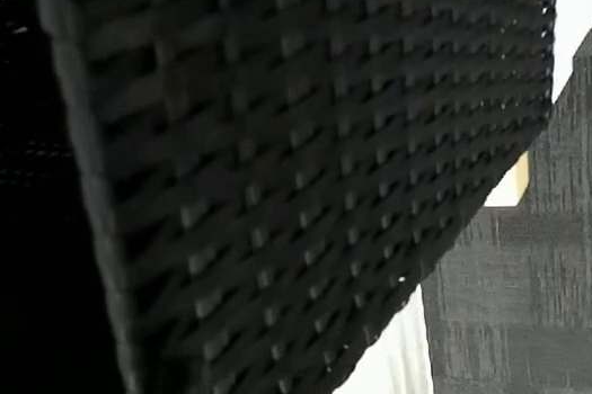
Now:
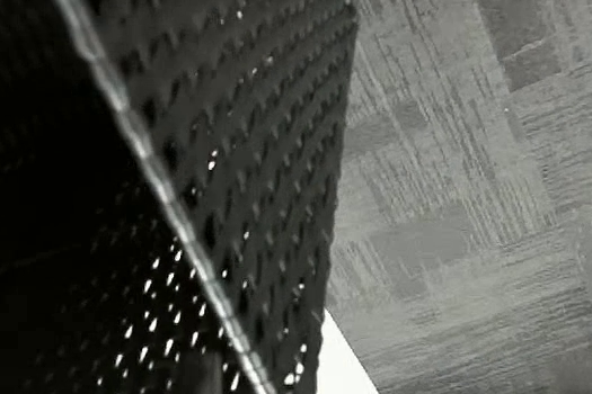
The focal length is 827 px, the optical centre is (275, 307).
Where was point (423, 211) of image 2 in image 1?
[574, 325]
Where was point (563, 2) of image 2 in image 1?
out of view
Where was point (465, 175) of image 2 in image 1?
out of view
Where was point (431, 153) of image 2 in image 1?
out of view
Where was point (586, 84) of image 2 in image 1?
out of view
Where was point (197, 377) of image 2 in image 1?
on the gripper
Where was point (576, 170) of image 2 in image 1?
out of view
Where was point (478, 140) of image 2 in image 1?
out of view
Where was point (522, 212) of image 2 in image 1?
out of view
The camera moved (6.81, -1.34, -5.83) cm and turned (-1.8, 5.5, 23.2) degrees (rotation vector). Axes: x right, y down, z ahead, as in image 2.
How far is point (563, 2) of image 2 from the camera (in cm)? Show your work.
In image 1: out of view, so can't triangulate
Estimated depth ≈ 127.7 cm
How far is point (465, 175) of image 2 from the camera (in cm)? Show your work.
In image 1: out of view, so can't triangulate
Estimated depth ≈ 147.9 cm
